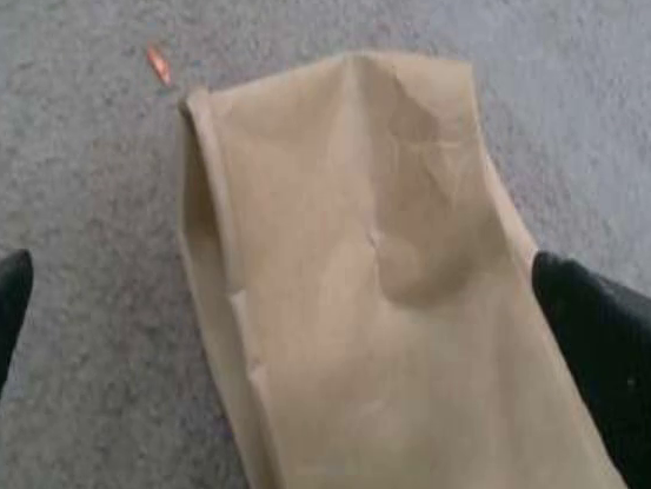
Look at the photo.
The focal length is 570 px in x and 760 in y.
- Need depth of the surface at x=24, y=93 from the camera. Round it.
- 0.17 metres
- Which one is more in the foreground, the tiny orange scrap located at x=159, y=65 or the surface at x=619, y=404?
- the surface at x=619, y=404
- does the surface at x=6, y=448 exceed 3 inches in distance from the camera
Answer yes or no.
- yes
